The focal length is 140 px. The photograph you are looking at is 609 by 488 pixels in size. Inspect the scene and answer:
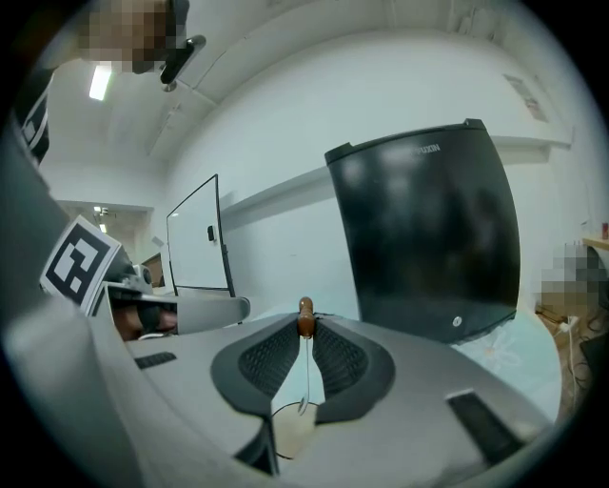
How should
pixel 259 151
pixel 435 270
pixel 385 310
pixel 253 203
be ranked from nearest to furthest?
pixel 435 270, pixel 385 310, pixel 259 151, pixel 253 203

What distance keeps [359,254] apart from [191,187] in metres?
1.991

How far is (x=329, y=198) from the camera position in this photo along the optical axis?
0.930 m

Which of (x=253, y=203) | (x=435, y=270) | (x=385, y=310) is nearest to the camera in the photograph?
(x=435, y=270)

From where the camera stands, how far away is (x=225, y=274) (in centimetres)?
92.7

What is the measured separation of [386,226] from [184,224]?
1638 mm

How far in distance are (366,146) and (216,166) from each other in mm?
1504

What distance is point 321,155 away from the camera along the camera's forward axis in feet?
2.628

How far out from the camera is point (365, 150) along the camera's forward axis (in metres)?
0.250

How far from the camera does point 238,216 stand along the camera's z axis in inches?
49.66

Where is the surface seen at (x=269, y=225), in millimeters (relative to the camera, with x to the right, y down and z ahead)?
(-286, -135, 1124)

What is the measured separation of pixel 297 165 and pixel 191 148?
1.833m

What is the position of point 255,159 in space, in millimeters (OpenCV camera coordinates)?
(-391, -645, 1001)

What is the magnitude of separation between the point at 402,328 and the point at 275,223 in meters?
1.022

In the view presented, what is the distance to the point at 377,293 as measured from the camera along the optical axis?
0.263 metres

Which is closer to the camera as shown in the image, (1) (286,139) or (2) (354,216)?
(2) (354,216)

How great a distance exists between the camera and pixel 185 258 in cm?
118.0

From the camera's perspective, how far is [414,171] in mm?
216

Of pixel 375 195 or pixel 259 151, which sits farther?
pixel 259 151

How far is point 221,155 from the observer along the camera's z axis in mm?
1179

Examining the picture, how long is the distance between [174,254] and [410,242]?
1997 mm

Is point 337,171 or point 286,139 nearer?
point 337,171

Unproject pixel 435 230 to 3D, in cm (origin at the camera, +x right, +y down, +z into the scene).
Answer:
(23.7, -2.2, 21.0)
